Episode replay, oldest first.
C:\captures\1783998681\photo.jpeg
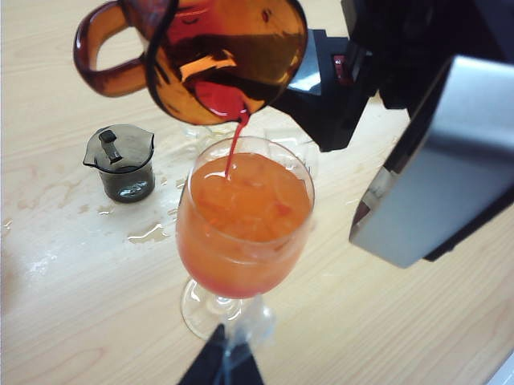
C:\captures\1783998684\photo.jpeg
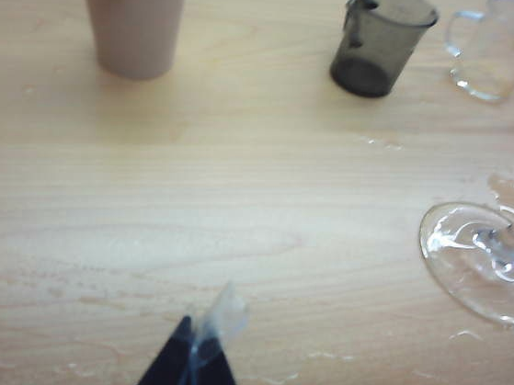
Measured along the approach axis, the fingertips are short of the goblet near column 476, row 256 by 11.7cm.
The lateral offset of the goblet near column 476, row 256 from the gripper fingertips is 14.2cm to the right.
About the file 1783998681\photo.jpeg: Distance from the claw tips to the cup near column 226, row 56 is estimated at 10.4cm.
